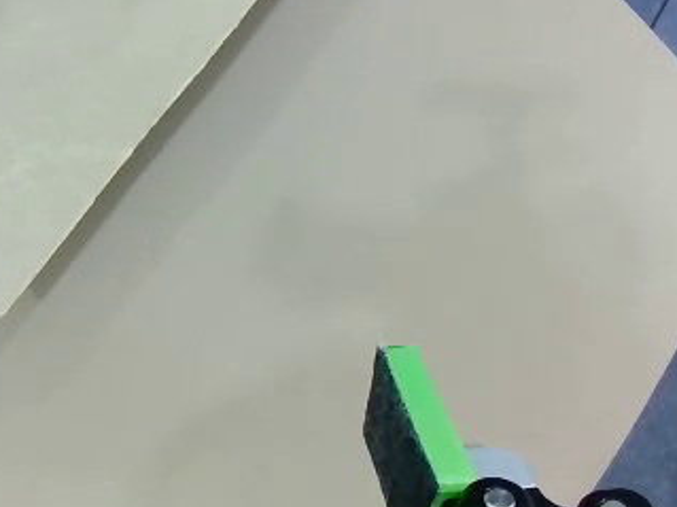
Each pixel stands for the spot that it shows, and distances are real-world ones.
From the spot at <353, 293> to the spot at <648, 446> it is 55.4 inches.
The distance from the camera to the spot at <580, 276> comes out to 18.5 inches.
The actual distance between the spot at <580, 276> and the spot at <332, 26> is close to 8.5 inches.
